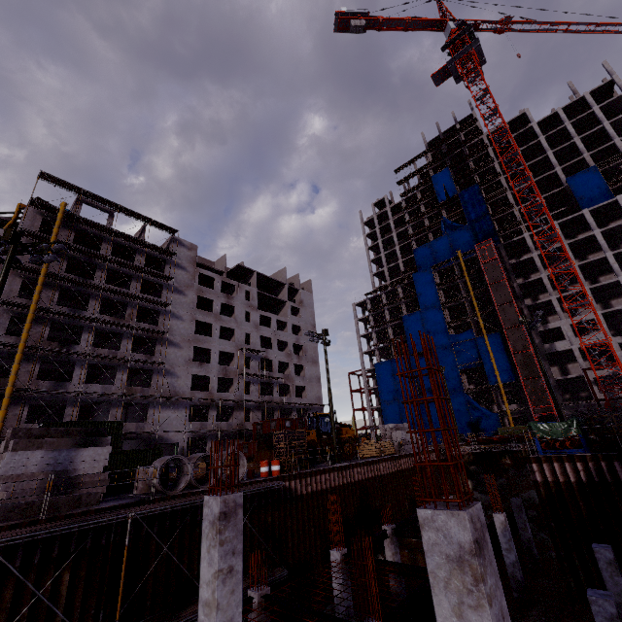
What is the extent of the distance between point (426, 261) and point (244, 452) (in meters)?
51.4

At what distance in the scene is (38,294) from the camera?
100ft

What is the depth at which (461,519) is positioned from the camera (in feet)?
11.8

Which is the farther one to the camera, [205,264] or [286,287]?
[286,287]

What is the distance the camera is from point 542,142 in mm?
58688

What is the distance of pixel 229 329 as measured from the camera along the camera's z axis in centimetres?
5184

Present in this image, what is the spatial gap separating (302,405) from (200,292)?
26.7 m

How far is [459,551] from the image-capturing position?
11.6 feet

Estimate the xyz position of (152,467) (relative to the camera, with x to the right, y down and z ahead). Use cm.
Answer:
(-785, 775, 1536)

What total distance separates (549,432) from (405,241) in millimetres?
65911

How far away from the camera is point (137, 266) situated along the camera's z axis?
130 feet

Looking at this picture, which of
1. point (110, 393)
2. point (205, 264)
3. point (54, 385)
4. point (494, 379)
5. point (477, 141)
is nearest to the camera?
point (54, 385)

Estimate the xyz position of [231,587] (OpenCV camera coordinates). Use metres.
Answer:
(-1.57, 5.47, 6.15)

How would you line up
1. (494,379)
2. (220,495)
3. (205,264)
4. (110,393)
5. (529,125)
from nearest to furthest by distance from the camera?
1. (220,495)
2. (110,393)
3. (494,379)
4. (205,264)
5. (529,125)

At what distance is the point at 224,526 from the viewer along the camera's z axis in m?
6.41

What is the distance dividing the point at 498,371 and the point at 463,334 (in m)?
8.10

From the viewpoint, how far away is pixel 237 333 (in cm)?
5041

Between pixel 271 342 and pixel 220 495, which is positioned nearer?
pixel 220 495

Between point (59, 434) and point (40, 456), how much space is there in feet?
4.58

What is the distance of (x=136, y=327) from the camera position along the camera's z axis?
37.2 m

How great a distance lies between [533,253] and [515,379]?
69.9 ft

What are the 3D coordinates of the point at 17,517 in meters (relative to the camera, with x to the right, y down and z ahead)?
(-10.91, 7.69, 11.58)

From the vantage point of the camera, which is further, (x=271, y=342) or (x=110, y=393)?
(x=271, y=342)
